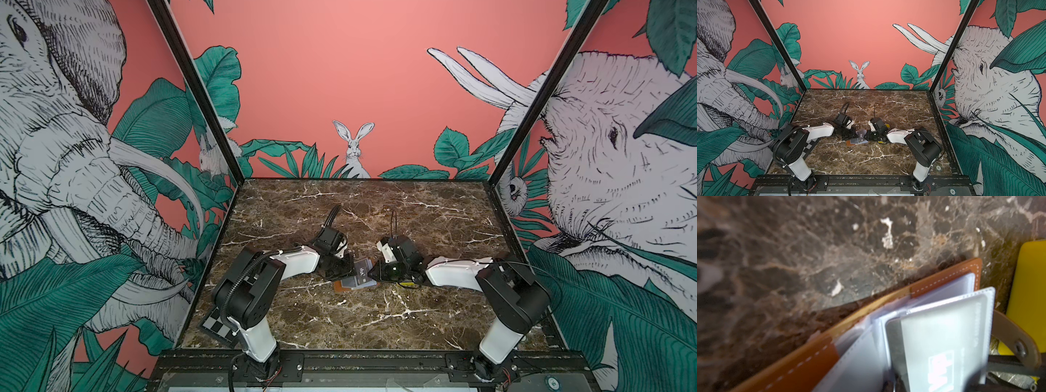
**In the direction the fingers point, how far is the yellow tray seen at (1042, 293) ahead of the jaws?
[A] 24.1 cm
[B] 12.2 cm
[C] 3.1 cm
[D] 6.1 cm**
[D]

**Before approaching the yellow tray seen at (1042, 293), how far must I move horizontally and vertically to be lined up?
[A] right by 12.6 cm; down by 2.5 cm
[B] right by 12.6 cm; up by 2.5 cm
[C] left by 12.6 cm; down by 2.5 cm
[D] left by 12.6 cm; up by 2.5 cm**
[B]

